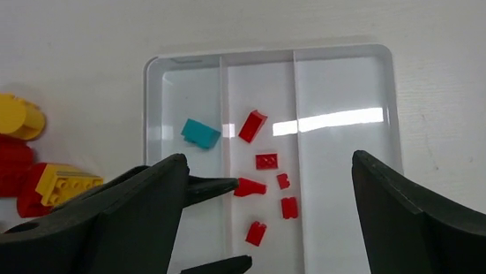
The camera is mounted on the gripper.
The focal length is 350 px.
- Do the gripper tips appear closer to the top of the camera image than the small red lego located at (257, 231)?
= Yes
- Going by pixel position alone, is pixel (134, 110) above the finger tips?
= Yes
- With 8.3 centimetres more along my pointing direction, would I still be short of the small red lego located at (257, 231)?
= No
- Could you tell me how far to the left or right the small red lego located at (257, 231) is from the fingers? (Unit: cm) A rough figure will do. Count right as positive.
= -2
